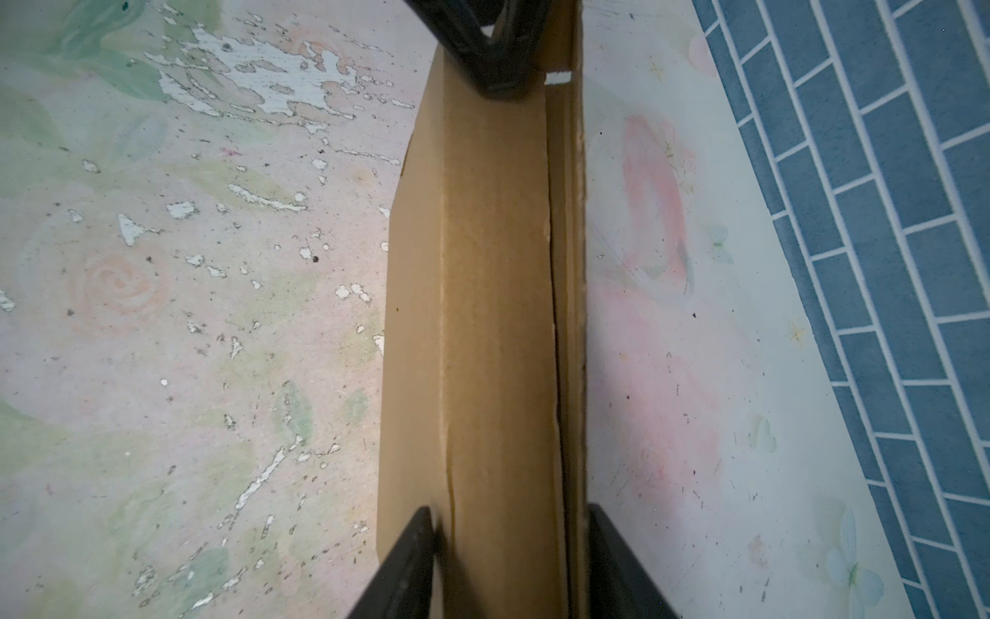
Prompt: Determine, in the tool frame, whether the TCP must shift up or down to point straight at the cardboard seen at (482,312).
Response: up

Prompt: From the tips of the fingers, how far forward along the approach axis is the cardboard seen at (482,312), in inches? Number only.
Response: 0.7

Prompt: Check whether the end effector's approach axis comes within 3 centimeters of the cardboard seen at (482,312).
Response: no

